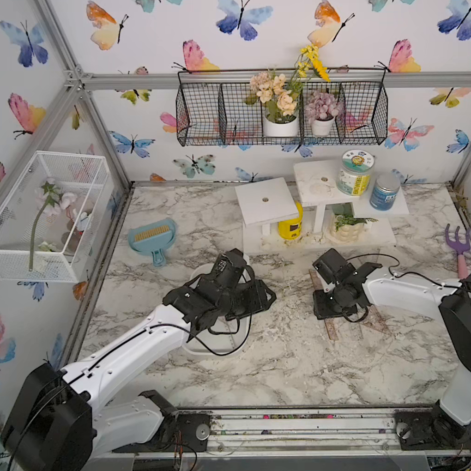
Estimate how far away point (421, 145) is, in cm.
115.1
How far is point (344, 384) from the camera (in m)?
0.823
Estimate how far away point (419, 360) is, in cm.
85.5
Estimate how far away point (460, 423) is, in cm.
62.6
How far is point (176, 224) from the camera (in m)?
1.125
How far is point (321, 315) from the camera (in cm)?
82.3
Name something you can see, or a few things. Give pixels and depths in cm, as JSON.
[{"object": "purple pink garden rake", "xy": [455, 243], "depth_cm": 108.1}, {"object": "yellow can", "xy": [290, 229], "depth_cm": 102.1}, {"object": "blue lidded jar", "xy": [386, 186], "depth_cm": 89.4}, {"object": "sunflower seed jar", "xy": [354, 180], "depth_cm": 84.6}, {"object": "white pot beige flowers", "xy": [277, 123], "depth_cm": 92.3}, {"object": "teal dustpan brush", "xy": [153, 238], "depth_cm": 107.1}]
